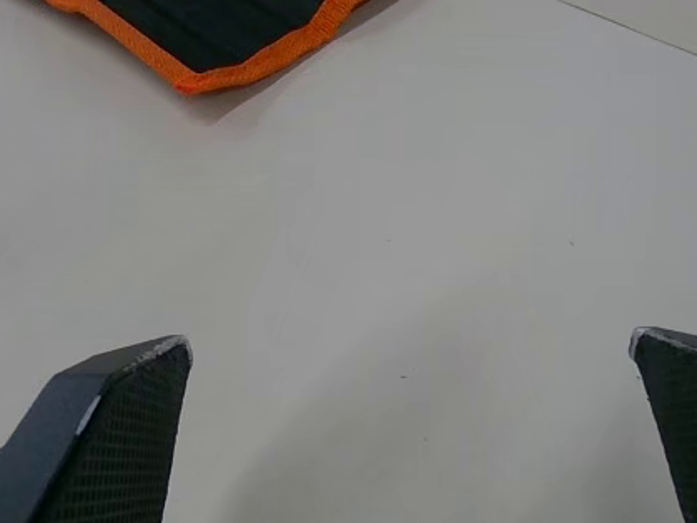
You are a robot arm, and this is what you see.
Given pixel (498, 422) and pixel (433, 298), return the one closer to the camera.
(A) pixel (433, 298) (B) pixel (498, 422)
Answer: B
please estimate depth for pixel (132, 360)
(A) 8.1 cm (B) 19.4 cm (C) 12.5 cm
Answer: A
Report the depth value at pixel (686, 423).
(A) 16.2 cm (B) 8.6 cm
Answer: B
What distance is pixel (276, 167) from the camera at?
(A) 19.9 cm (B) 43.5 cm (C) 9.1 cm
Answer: A
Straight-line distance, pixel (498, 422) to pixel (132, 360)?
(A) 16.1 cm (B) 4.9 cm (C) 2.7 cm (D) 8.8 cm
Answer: D
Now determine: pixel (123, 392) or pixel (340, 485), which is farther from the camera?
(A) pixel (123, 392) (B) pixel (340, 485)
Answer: B
